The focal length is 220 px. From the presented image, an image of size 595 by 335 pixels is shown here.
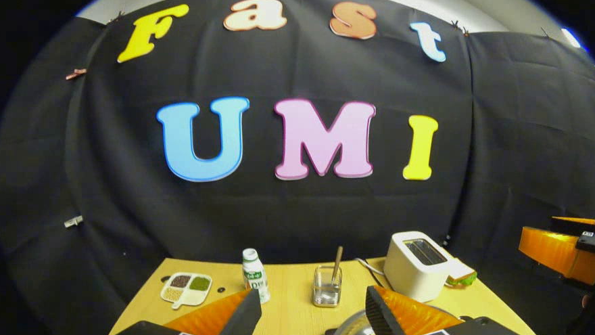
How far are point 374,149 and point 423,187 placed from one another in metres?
0.299

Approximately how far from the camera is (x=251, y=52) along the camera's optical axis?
0.682 metres

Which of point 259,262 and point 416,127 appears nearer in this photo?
point 259,262

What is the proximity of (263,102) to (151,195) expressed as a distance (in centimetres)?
57.0

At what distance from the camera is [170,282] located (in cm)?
53.6

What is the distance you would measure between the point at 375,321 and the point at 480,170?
1.015m

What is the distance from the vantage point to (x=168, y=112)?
66.5 cm

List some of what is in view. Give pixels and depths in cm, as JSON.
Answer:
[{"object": "wooden utensil", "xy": [339, 257], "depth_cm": 57.7}, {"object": "white toaster", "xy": [416, 275], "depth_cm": 41.1}, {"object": "small bottle", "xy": [255, 279], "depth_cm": 48.3}, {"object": "sandwich", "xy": [460, 275], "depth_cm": 43.1}]

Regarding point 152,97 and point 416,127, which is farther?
point 416,127

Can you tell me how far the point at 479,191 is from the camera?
718mm

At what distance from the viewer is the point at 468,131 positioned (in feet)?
2.659

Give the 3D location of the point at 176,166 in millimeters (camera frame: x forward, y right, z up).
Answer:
(696, -434, 17)

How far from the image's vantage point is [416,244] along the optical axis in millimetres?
529

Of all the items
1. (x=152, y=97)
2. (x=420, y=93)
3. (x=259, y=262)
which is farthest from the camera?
(x=420, y=93)

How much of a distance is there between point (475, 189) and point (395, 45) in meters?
0.808

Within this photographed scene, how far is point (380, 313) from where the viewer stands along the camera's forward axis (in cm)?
8.8

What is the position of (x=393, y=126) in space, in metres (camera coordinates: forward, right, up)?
(0.780, 0.373, 0.193)

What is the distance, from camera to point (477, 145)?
750mm
